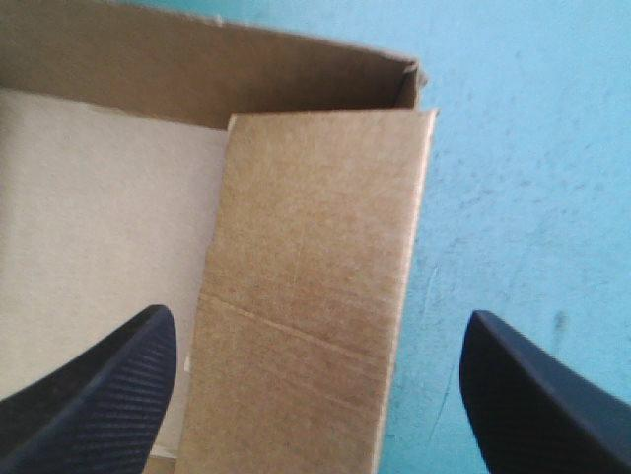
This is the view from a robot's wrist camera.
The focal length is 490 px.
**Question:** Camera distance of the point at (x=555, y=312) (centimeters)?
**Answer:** about 26.6 centimeters

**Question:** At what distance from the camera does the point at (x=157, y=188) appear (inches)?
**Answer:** about 10.5 inches

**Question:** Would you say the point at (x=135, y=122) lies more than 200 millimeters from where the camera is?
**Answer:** yes

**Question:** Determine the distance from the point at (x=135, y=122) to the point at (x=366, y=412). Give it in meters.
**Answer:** about 0.197 meters

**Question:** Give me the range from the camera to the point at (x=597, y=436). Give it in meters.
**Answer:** about 0.069 meters

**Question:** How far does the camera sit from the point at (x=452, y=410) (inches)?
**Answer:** about 10.4 inches

